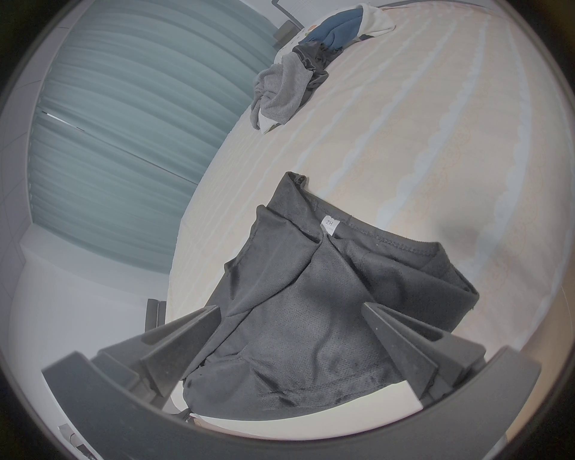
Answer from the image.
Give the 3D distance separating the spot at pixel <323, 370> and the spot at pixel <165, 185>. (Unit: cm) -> 183.3
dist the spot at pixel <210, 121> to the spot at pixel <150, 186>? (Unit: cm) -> 88.3
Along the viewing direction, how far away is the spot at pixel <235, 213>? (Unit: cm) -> 32.9
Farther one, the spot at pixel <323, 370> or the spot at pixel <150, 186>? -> spot at pixel <150, 186>
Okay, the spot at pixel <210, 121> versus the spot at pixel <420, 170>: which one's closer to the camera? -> spot at pixel <420, 170>
